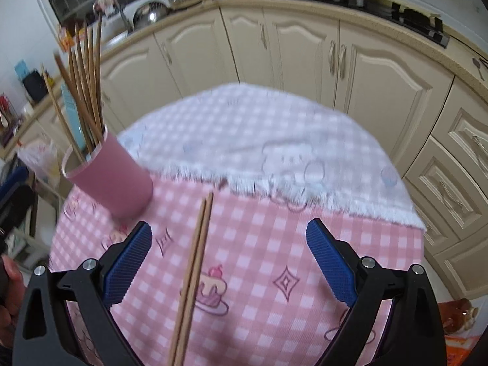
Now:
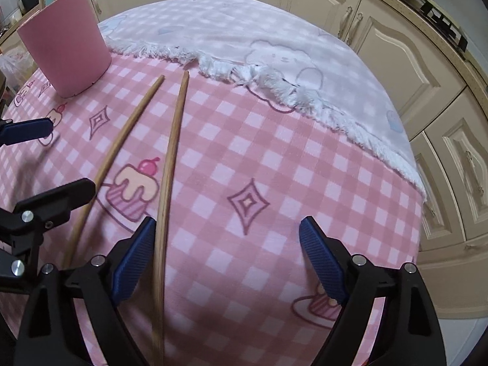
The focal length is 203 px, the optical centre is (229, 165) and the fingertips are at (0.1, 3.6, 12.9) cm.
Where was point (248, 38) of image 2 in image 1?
[259, 144]
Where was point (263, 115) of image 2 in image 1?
[285, 217]
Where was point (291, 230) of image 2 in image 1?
[316, 291]
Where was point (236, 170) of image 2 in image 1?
[275, 263]
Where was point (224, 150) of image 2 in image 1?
[264, 251]
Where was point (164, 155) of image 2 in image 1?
[225, 262]
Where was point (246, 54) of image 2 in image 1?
[262, 163]
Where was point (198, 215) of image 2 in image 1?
[256, 296]
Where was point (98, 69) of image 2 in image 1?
[146, 194]
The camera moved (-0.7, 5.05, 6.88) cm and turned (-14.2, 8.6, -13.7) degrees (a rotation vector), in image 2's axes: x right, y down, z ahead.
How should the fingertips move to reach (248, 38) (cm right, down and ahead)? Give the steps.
In image 1: (259, 144)
Lens distortion: too large to triangulate
Estimated depth ~ 19.1 cm
Right of the camera ~ 2.0 cm
Down from the camera ~ -14.0 cm
From the fingertips = (right, down, depth) - fingertips = (2.0, -14.0, 19.1) - (0.1, 3.6, 12.9) = (1.9, -17.6, 6.2) cm
If I closed now, would that point be between the fingertips? no
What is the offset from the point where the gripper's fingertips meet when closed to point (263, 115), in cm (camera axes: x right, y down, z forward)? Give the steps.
In image 1: (285, 217)
Lens distortion: too large to triangulate
Estimated depth ~ 15.0 cm
Right of the camera = (x - centre x) * depth / focal length = (263 - 229) * 15.0 / 203 = 2.5 cm
Down from the camera = (y - centre y) * depth / focal length = (115 - 165) * 15.0 / 203 = -3.7 cm
From the fingertips = (right, down, depth) - fingertips = (2.5, -3.7, 15.0) - (0.1, 3.6, 12.9) = (2.4, -7.3, 2.1) cm
If I closed now, would that point be between the fingertips? no
